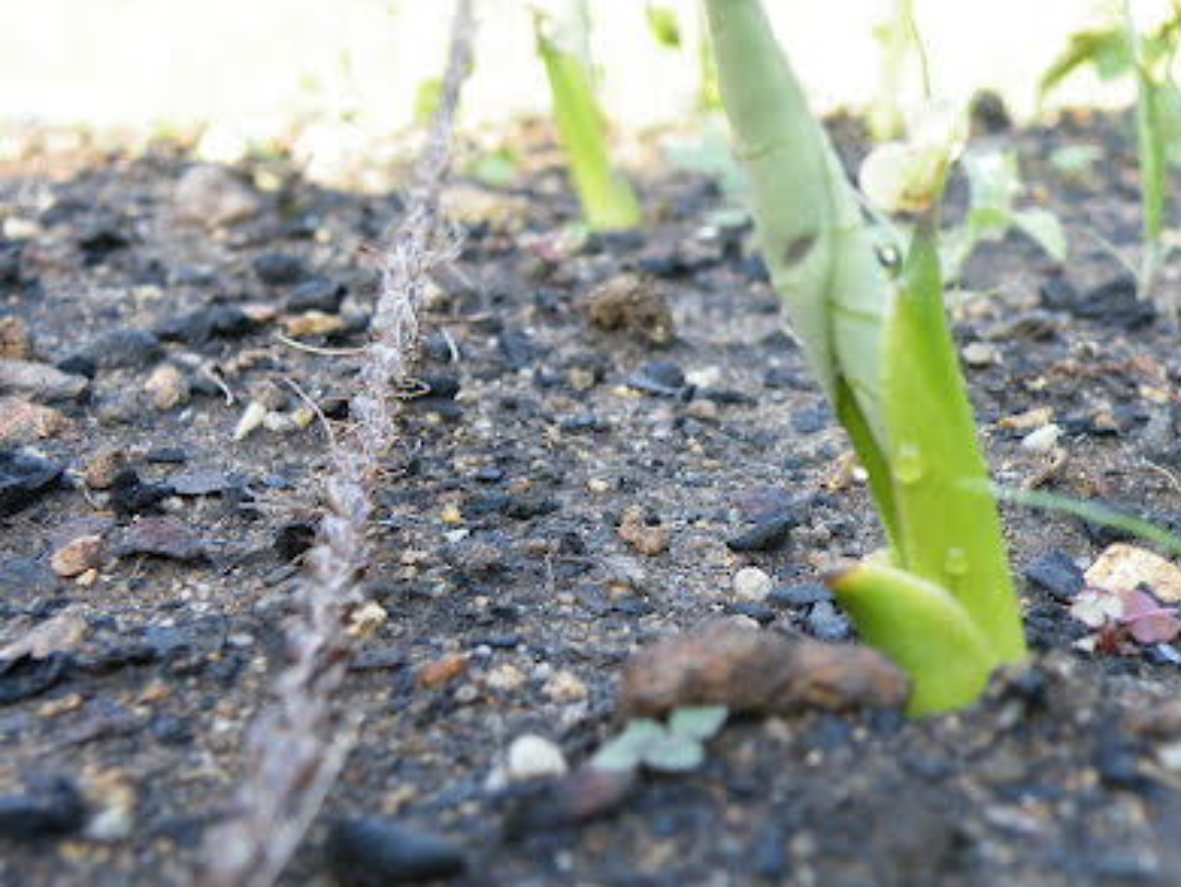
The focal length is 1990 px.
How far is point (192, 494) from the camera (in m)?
0.367
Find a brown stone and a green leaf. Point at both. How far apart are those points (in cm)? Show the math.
Brown stone: at (755, 673), depth: about 27.8 cm
Green leaf: at (788, 174), depth: about 27.3 cm
Difference across the image: about 6.9 cm
Depth difference = 27.8 - 27.3 = 0.5 cm
Total distance = sqrt(difference across the image^2 + depth difference^2) = sqrt(6.9^2 + 0.5^2) = 6.9 cm
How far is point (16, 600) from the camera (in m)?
0.329
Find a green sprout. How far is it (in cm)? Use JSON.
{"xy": [867, 340], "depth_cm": 27.7}
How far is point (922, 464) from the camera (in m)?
0.277
